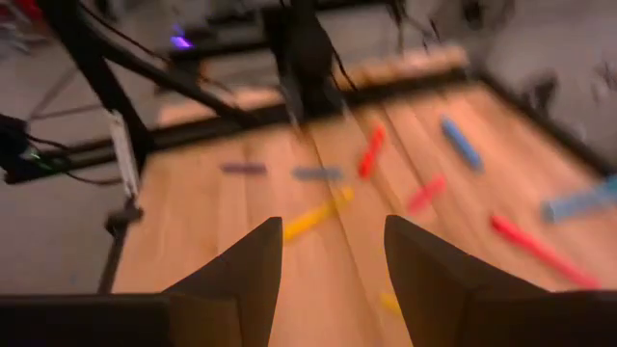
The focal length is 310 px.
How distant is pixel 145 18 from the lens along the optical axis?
13.144 feet

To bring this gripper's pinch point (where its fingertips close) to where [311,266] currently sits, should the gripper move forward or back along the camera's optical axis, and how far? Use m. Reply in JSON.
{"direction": "forward", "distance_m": 0.305}

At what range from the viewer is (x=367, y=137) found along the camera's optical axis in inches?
23.30

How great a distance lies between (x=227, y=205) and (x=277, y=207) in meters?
0.09

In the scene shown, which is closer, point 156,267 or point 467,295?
point 467,295

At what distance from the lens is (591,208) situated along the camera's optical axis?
1.390 ft

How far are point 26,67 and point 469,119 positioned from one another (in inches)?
180.95

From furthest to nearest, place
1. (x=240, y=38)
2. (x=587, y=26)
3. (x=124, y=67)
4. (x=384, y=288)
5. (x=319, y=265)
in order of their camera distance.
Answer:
(x=587, y=26) → (x=240, y=38) → (x=124, y=67) → (x=319, y=265) → (x=384, y=288)

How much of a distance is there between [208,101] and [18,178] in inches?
16.22

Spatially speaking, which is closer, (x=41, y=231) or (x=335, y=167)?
(x=335, y=167)

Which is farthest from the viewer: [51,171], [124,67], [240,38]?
[240,38]

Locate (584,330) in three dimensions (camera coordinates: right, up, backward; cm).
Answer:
(3.6, -2.0, -4.0)

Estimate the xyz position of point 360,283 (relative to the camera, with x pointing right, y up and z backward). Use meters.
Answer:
(0.068, -0.135, -0.389)

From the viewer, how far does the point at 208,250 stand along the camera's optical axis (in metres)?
0.45

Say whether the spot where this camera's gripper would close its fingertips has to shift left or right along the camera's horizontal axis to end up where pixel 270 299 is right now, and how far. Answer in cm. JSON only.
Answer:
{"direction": "left", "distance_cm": 2.0}

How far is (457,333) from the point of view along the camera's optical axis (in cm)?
6.6

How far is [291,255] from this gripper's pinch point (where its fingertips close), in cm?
33.5

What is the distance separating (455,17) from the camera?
233.7 centimetres

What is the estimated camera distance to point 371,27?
121.85 inches

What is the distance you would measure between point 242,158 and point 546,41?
2.98m

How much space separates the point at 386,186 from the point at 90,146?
0.61 m

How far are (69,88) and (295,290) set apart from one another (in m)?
3.52

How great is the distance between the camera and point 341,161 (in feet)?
1.81

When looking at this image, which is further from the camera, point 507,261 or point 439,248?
point 507,261

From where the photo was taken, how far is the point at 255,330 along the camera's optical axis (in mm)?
69

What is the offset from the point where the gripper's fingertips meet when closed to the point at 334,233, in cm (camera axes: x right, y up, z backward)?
(3.0, -6.4, -33.9)

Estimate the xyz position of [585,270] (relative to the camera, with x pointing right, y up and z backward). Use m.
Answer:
(0.332, -0.112, -0.367)
